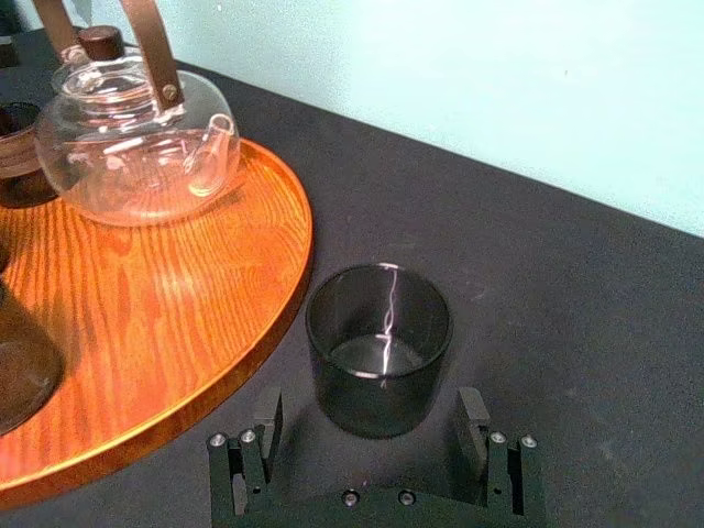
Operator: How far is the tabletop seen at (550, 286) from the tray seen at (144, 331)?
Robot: 255 millimetres.
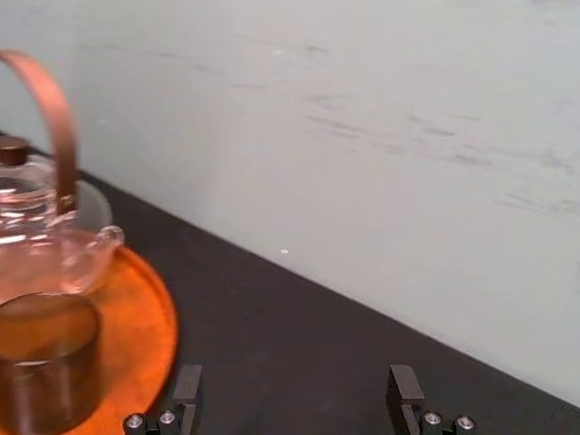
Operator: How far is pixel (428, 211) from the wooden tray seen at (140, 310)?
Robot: 260 millimetres.
